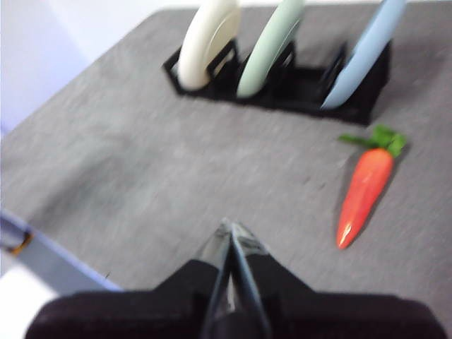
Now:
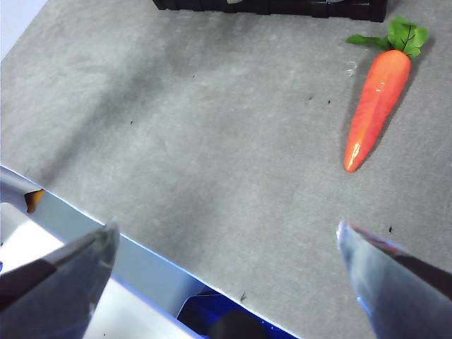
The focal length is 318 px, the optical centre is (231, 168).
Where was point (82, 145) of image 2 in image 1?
[90, 202]
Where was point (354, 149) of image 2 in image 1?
[345, 229]
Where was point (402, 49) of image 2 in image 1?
[385, 150]
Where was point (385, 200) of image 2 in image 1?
[373, 277]
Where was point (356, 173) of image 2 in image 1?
[347, 250]
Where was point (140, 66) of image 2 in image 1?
[155, 139]
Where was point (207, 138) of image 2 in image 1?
[212, 206]
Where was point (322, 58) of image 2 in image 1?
[317, 149]
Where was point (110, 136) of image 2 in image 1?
[119, 197]
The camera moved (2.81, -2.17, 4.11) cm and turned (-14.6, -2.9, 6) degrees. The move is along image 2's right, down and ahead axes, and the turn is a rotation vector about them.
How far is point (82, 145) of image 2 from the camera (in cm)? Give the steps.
In image 1: (90, 202)
Lens distortion: small
Corrected for the turn = (90, 202) rotated by (14.6, 2.9, -6) degrees = (109, 134)
Parallax in x = 109 - 82 = 27 px
Pixels from centre = 109 - 231 = -122 px
Depth = (focal length * move right - pixels from centre * move ahead) / parallax = (318 * 2.81 - (-122) * 4.11) / 27 = (893.58 - (-501.42)) / 27 = 1395 / 27 = 51.7 cm
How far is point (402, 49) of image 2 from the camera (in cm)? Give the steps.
In image 1: (385, 150)
Lens distortion: small
Corrected for the turn = (385, 150) rotated by (14.6, 2.9, -6) degrees = (407, 45)
Parallax in x = 407 - 402 = 5 px, too small to triangulate
Depth by eye ~ 35.6 cm
